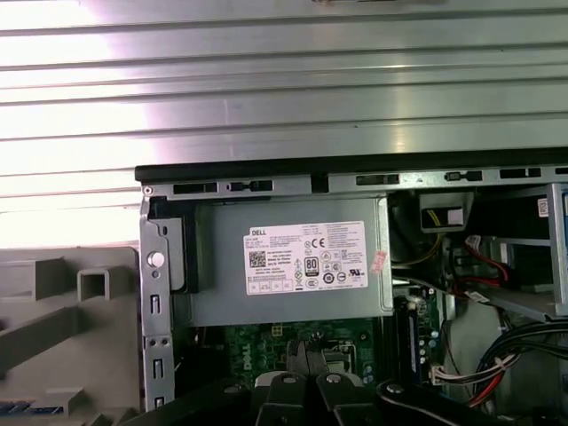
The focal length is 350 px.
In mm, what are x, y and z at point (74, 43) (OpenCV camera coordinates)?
(-230, -192, 383)

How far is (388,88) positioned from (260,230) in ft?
0.85

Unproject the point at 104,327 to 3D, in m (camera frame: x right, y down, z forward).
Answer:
(-0.188, 0.116, 0.368)

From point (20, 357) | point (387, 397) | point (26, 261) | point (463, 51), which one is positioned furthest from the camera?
point (463, 51)

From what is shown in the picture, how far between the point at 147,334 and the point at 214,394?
0.405 feet

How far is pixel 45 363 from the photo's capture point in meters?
0.36

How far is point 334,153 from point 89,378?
354 mm

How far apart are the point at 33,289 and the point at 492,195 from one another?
1.388ft

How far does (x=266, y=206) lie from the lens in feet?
0.73

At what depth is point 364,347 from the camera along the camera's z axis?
0.36m

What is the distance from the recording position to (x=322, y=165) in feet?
0.70

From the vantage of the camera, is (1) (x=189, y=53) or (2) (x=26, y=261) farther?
(1) (x=189, y=53)

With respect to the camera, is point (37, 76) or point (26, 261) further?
point (37, 76)

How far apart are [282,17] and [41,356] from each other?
447 mm

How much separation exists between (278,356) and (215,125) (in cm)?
25.4

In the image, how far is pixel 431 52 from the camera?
1.283 ft

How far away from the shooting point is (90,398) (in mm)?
365

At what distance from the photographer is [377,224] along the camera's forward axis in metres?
0.23

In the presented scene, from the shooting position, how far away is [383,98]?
15.31 inches

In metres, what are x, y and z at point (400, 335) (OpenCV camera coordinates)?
(0.119, 0.120, 0.354)

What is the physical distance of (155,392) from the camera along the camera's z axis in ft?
0.67

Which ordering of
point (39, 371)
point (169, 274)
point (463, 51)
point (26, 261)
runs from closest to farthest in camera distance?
point (169, 274) → point (26, 261) → point (39, 371) → point (463, 51)

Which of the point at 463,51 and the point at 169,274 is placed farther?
the point at 463,51
